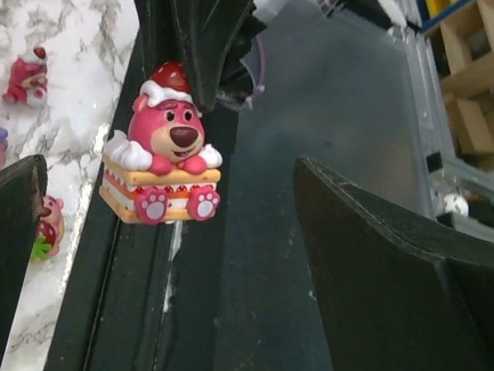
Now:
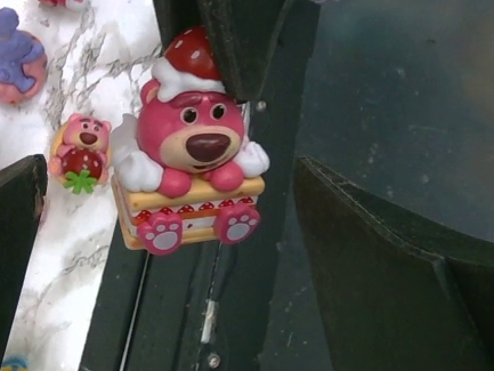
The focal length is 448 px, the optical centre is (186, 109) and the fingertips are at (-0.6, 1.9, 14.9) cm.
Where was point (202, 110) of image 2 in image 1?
[178, 113]
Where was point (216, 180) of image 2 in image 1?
[188, 167]
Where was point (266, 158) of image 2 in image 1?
[220, 155]
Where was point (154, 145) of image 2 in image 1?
[146, 137]
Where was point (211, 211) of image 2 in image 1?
[185, 193]
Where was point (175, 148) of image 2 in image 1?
[162, 136]
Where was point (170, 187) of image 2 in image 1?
[158, 167]
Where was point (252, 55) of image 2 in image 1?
[209, 76]
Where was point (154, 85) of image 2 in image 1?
[144, 97]
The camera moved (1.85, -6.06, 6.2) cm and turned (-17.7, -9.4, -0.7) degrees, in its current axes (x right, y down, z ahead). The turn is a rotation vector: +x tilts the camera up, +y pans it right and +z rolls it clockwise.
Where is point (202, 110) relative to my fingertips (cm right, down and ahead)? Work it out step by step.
Match in image 1: (178, 113)
Lens distortion: small
With the camera's turn undone = (178, 113) rotated by (17.7, 9.4, 0.7) degrees = (255, -30)
Shift in y = -30 - 110 = -140 px
Pixels from centre = -30 - 109 = -139 px
Depth = (focal length · move down - pixels from centre · move ahead) / shift = (448 · (-6.06) - (-139) · 6.2) / (-140) = (-2714.88 - (-861.8)) / (-140) = -1853.08 / (-140) = 13.2 cm
Right of the camera = (x - centre x) · depth / focal length = (202 - 186) · 13.2 / 448 = 0.5 cm
Down from the camera = (y - centre y) · depth / focal length = (110 - 109) · 13.2 / 448 = 0.0 cm
Offset = (right, down, depth) - fingertips = (0.5, 0.0, 13.2) - (-0.6, 1.9, 14.9) = (1.1, -1.9, -1.7) cm
Between the fingers? no
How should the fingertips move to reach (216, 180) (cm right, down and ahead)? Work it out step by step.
Match in image 1: (188, 167)
Lens distortion: small
With the camera's turn undone = (188, 167) rotated by (17.7, 9.4, 0.7) degrees = (263, 27)
Shift in y = 27 - 180 = -153 px
Pixels from centre = 27 - 109 = -82 px
Depth = (focal length · move down - pixels from centre · move ahead) / shift = (448 · (-6.06) - (-82) · 6.2) / (-153) = (-2714.88 - (-508.4)) / (-153) = -2206.48 / (-153) = 14.4 cm
Right of the camera = (x - centre x) · depth / focal length = (216 - 186) · 14.4 / 448 = 1.0 cm
Down from the camera = (y - centre y) · depth / focal length = (180 - 109) · 14.4 / 448 = 2.3 cm
Offset = (right, down, depth) - fingertips = (1.0, 2.3, 14.4) - (-0.6, 1.9, 14.9) = (1.6, 0.4, -0.5) cm
Between the fingers? yes
